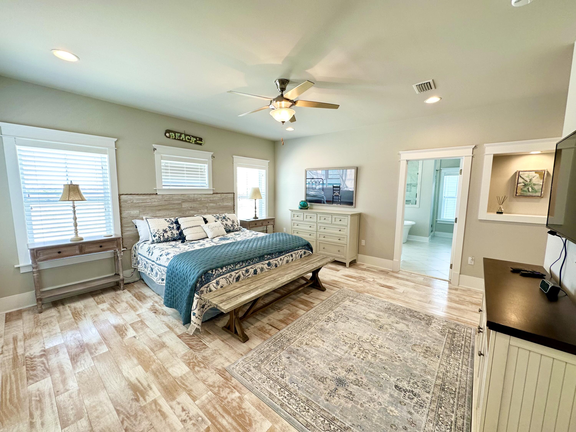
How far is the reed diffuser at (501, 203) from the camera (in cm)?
335.5
